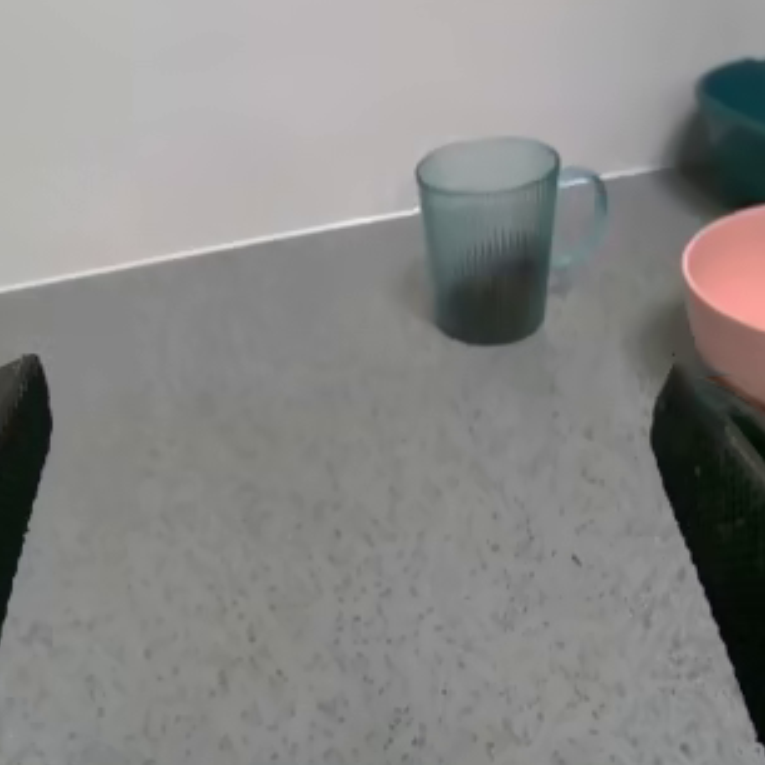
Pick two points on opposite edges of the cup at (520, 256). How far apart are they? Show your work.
True size ~ 12.4 cm
Endpoints: (505, 138), (530, 332)
Size in pixels = sqrt((530 - 505)**2 + (332 - 138)**2) = 196 px
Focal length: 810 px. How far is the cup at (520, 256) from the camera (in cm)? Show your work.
Distance from the camera = focal length * true size / size in pixels = 810 * 12.4 / 196 = 51.2 cm
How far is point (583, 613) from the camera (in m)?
0.355
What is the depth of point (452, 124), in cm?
65.3
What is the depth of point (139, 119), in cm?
63.8
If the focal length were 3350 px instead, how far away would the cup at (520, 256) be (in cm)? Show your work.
Distance from the camera = focal length * true size / size in pixels = 3350 * 12.4 / 196 = 211.9 cm
